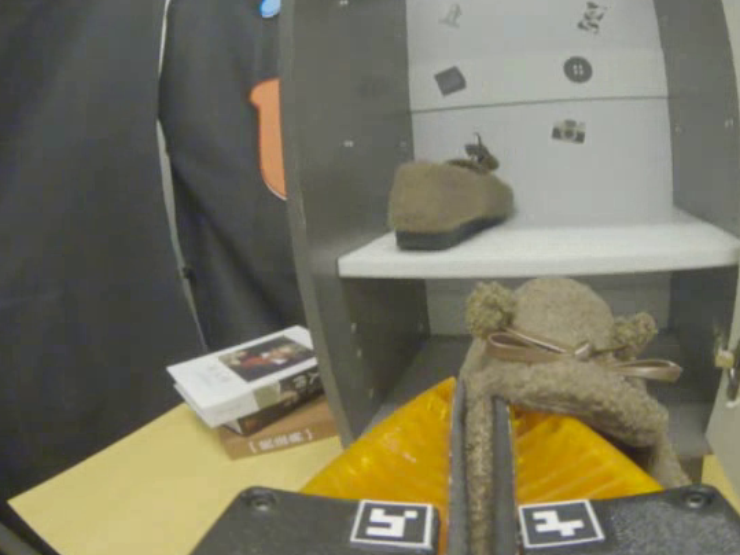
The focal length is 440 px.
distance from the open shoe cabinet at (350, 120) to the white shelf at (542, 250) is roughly 0.227 meters
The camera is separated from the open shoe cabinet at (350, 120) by 0.399 meters.
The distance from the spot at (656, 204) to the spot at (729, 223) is 0.190 meters.
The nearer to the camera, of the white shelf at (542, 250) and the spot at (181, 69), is the white shelf at (542, 250).
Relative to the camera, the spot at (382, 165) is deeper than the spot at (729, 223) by 0.182 meters.
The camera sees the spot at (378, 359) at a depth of 0.469 meters.
